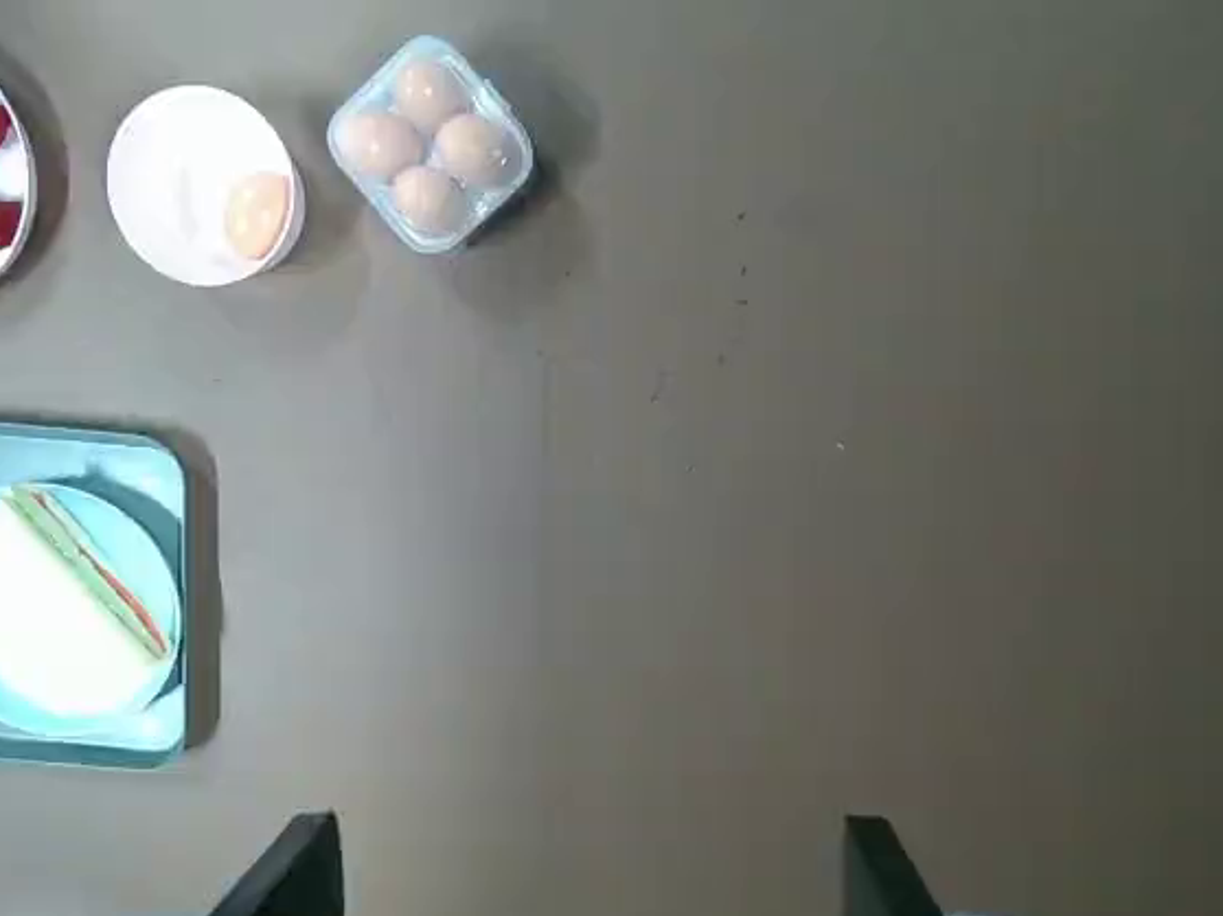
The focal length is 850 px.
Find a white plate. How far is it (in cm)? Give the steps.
Location: (191, 141)
Edge pixels: (117, 223), (283, 149)
Span in pixels = √((283 - 117)² + (223 - 149)²) = 182 px
Actual span ≈ 11.7 cm
Depth = focal length · actual span / span in pixels = 850 · 11.7 / 182 = 54.6 cm
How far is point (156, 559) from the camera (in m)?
0.60
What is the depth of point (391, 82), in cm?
50.3
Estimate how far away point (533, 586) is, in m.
0.61
